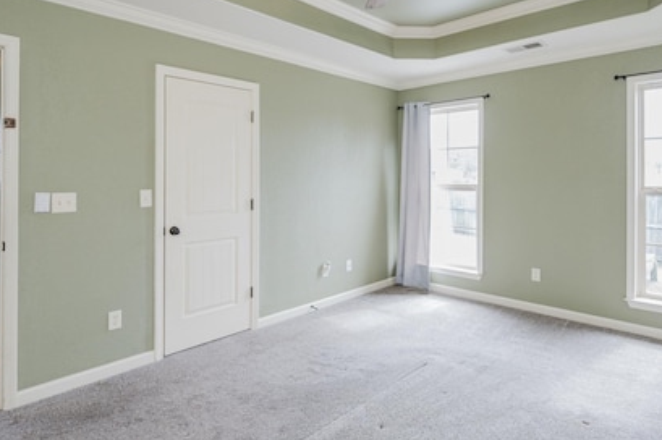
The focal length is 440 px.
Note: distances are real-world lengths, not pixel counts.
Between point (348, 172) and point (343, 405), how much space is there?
8.57ft

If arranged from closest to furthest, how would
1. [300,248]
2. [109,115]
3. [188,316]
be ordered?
[109,115] → [188,316] → [300,248]

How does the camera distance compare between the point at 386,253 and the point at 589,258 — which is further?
the point at 386,253

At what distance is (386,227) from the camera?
209 inches

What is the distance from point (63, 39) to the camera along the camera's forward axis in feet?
9.39

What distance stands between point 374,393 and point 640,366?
6.32 feet

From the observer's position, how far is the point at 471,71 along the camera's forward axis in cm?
450

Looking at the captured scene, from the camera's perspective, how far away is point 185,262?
11.9 feet

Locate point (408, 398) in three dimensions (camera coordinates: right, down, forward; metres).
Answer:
(0.49, 1.08, 2.81)

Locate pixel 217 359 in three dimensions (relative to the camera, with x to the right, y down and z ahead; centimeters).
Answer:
(-81, 100, 348)

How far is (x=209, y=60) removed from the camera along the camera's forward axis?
3569mm

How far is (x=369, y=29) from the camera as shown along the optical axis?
4.01 meters

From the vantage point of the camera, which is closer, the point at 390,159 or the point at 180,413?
the point at 180,413

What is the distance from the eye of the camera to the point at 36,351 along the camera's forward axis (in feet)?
9.75

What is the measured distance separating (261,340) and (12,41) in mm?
2681

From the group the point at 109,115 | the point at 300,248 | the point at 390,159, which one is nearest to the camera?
the point at 109,115

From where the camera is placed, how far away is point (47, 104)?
9.36ft

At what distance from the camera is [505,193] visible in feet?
14.4

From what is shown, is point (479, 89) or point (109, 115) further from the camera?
point (479, 89)

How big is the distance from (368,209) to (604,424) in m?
3.12

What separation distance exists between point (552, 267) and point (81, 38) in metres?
4.28

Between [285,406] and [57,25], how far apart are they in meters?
2.75

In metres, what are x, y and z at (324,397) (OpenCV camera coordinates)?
(-0.02, 1.07, 2.88)
